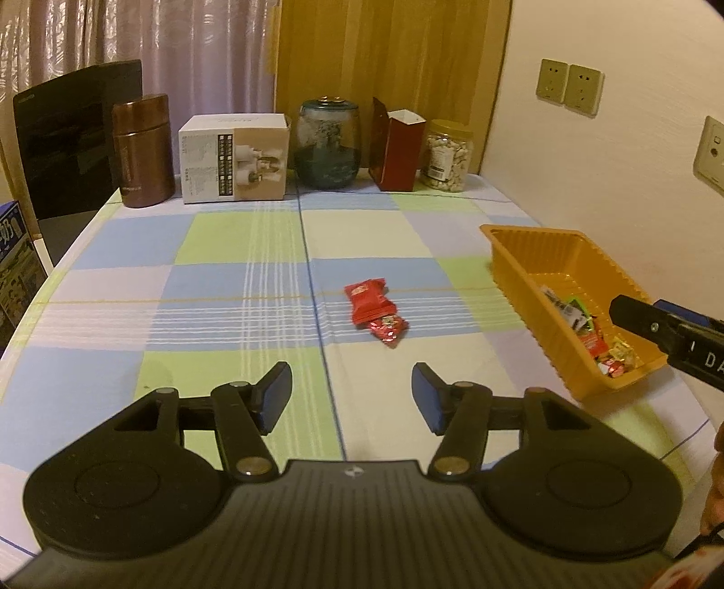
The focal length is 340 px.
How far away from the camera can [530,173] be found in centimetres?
62.0

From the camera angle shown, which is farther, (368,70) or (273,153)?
(368,70)

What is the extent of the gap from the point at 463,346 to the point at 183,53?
152.8 cm

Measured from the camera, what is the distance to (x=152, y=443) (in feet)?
0.196

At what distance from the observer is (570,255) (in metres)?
0.454

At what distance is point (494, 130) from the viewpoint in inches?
28.11

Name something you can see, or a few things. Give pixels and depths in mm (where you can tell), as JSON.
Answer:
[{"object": "nut jar", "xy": [445, 155], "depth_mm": 626}, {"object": "orange tray", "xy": [512, 263], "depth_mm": 350}, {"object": "dark glass jar", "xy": [328, 142]}, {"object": "white box", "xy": [234, 156], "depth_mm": 502}, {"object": "red carton", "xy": [397, 148], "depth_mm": 581}, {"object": "brown flask", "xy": [145, 148], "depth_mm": 461}]

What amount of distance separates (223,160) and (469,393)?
1.745ft

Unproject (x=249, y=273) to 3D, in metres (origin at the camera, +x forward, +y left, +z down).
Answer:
(0.401, 0.127, -0.016)

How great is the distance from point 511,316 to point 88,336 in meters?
0.487

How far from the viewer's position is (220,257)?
16.62 inches

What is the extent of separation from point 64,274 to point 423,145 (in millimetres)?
707

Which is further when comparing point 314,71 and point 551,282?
point 314,71

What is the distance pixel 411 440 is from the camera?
247mm

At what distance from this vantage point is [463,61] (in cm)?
60.8

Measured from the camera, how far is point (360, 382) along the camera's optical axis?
0.957 feet

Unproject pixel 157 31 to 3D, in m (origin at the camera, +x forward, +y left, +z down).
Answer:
(0.942, 0.827, -1.080)
